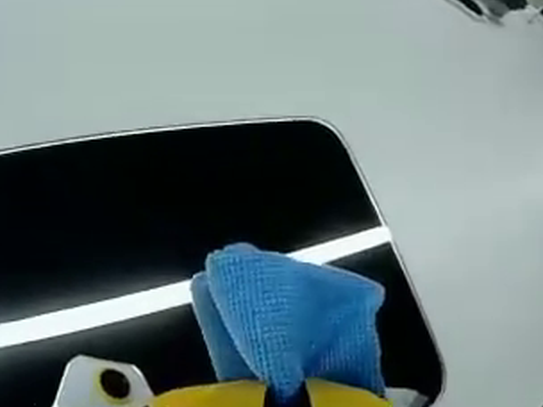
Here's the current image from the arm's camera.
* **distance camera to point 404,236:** 19.9 centimetres
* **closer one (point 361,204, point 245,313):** point 245,313
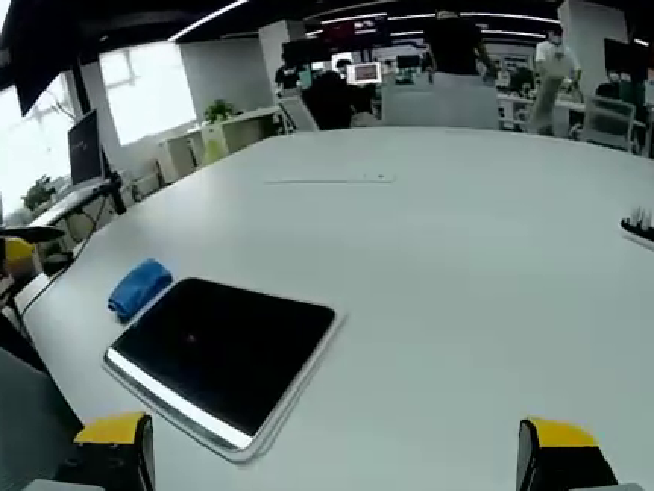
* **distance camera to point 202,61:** 460.2 centimetres
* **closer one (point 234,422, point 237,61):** point 234,422
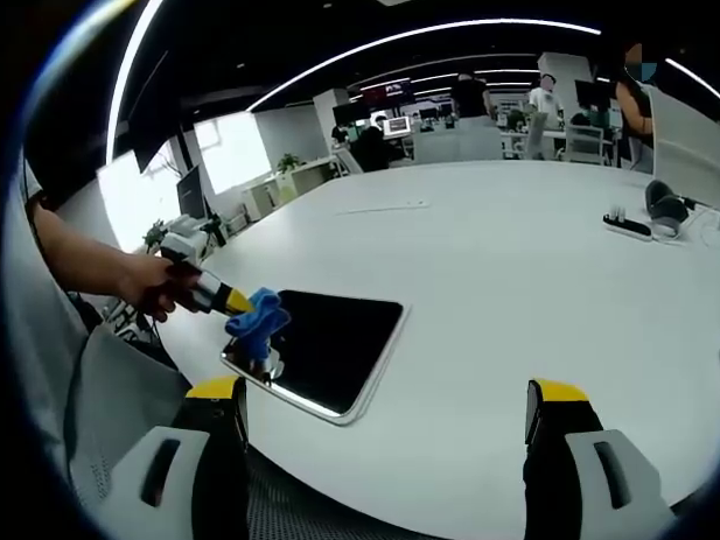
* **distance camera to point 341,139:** 343.6 centimetres
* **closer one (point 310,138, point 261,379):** point 261,379
